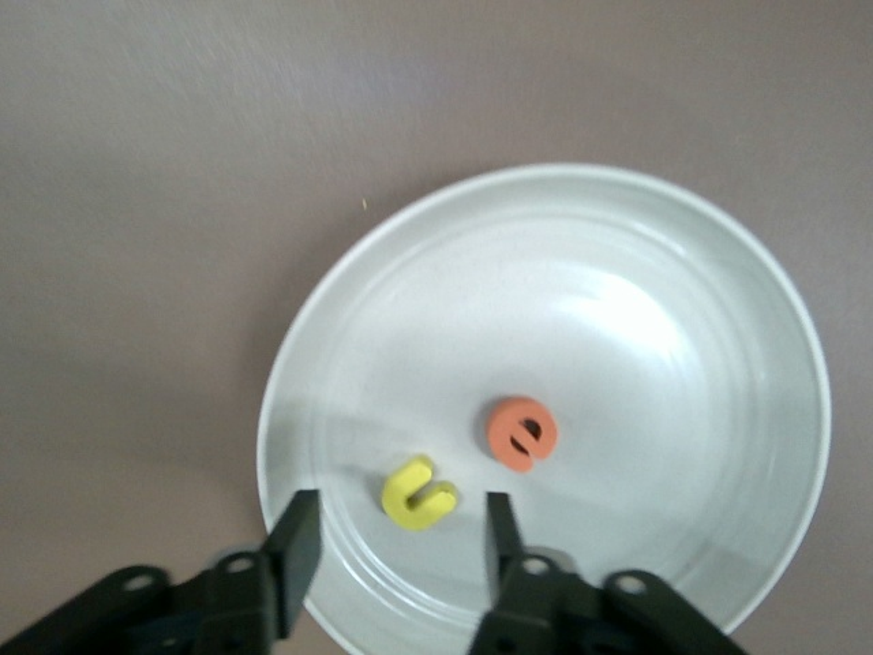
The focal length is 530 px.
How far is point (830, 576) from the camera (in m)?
0.225
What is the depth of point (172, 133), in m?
0.178
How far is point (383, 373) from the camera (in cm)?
19.0
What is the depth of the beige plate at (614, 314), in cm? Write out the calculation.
Physical span ~ 19.2 cm
Opposite edges: (259, 429), (828, 383)
Span in the image = sqrt((828 - 259)**2 + (429 - 383)**2) = 571 px
Depth = focal length * physical span / span in the image = 530 * 19.2 / 571 = 17.8 cm
